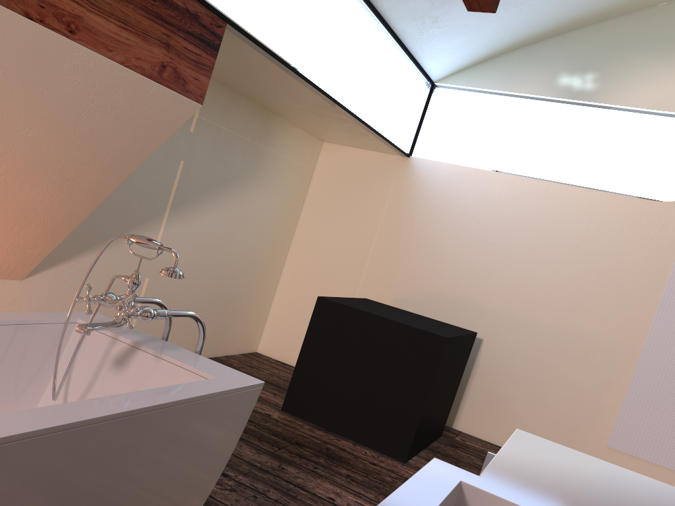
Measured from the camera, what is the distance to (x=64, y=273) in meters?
3.12

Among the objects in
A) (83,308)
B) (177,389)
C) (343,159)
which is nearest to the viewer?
(177,389)

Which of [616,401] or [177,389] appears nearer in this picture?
[177,389]

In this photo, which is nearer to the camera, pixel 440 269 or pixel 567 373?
pixel 567 373

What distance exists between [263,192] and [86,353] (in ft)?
8.68

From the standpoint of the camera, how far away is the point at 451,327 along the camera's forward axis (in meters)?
3.90

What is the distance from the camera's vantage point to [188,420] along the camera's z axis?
158 cm

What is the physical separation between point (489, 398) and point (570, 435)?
1.93 ft

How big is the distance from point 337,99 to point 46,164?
1749 millimetres

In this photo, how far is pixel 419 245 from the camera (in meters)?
4.57

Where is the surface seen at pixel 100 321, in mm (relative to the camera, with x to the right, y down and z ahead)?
(-845, 162, 2083)

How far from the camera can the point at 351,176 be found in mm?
4872

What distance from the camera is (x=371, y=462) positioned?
3.29 meters

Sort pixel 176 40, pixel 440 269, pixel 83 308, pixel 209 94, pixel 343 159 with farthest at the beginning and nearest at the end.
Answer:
pixel 343 159
pixel 440 269
pixel 209 94
pixel 83 308
pixel 176 40

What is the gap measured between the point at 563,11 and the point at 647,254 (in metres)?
1.74

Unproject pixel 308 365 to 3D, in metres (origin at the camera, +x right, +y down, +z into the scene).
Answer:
(-0.18, 0.56, 3.68)

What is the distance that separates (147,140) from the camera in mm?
2512

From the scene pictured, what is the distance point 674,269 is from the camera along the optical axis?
382 cm

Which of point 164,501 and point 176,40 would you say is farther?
point 176,40

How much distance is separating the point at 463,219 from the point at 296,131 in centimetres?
148

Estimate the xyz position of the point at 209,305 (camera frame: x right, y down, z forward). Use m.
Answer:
(-0.95, 0.21, 4.32)

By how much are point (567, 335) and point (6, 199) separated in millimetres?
3481

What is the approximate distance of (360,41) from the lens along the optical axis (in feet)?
11.7
